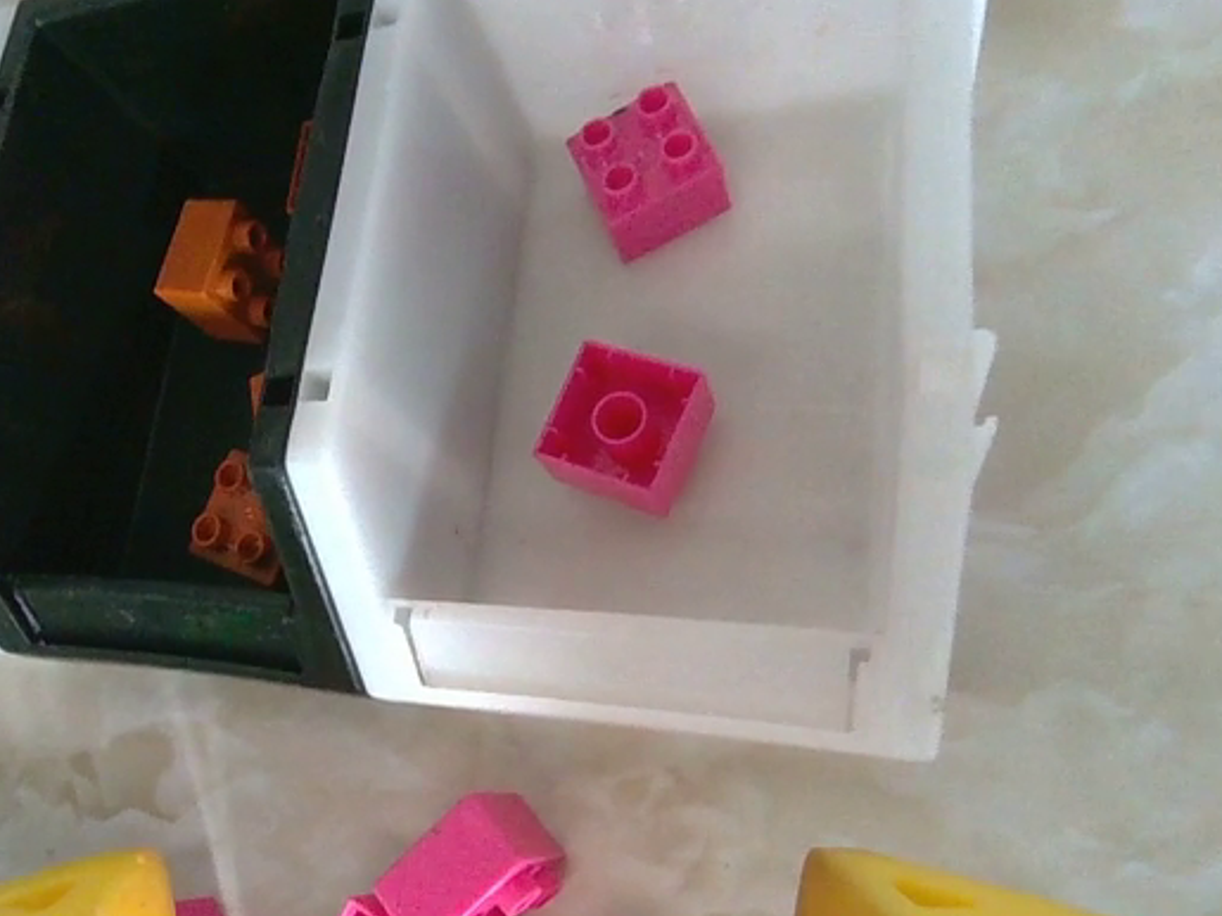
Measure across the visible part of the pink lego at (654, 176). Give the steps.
True span ≈ 3.6 cm
Edge pixels: (620, 109), (682, 232)
Span in pixels = √((682 - 620)² + (232 - 109)²) = 138 px
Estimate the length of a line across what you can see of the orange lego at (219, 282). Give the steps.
True span ≈ 3.9 cm
Edge pixels: (203, 331), (243, 210)
Span in pixels = √((243 - 203)² + (331 - 210)²) = 127 px
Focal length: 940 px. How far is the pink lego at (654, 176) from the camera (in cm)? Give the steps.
Distance from the camera = focal length × true span / span in pixels = 940 × 3.6 / 138 = 24.5 cm
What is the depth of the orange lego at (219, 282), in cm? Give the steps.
Distance from the camera = focal length × true span / span in pixels = 940 × 3.9 / 127 = 28.9 cm
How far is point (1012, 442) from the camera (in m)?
0.209
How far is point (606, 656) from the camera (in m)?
0.188
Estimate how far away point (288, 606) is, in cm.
21.6
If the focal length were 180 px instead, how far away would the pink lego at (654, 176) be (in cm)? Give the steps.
Distance from the camera = focal length × true span / span in pixels = 180 × 3.6 / 138 = 4.7 cm
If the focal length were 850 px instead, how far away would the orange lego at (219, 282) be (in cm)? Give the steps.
Distance from the camera = focal length × true span / span in pixels = 850 × 3.9 / 127 = 26.1 cm
